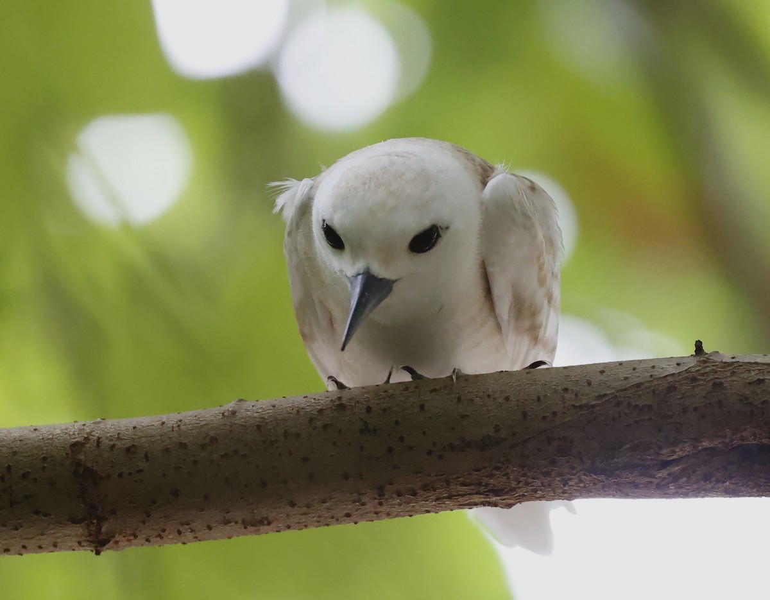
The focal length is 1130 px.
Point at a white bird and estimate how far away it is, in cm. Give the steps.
Position in the image: (421, 265)
Edge pixels: (285, 246), (557, 281)
Apparent size = sqrt((557 - 285)^2 + (281 - 246)^2) = 274 px
Physical size ≈ 8.0 cm
Distance from the camera = focal length * physical size / apparent size = 1130 * 8.0 / 274 = 33.0 cm
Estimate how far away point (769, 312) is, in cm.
36.1
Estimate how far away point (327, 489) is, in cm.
27.2
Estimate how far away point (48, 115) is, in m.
0.371
